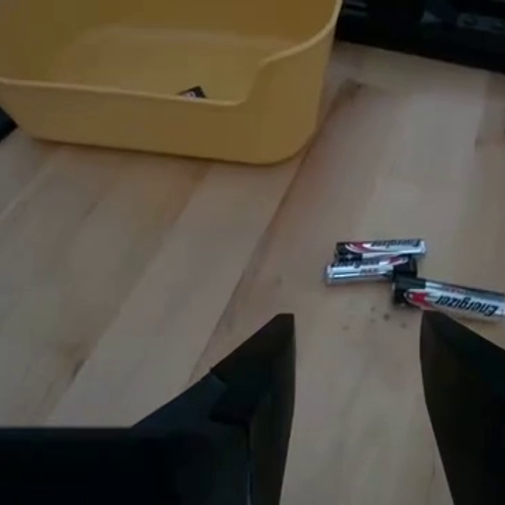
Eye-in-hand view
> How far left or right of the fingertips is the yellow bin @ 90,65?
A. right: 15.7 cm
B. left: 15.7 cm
B
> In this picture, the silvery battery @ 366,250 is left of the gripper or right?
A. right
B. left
A
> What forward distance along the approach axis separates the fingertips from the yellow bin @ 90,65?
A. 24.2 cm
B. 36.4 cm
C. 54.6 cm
A
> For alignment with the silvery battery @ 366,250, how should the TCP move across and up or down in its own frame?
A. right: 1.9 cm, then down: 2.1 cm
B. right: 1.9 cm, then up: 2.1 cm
A
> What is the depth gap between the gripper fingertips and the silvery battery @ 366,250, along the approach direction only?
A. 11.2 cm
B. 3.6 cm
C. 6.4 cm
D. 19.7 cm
A
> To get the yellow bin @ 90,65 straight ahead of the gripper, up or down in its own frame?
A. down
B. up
B
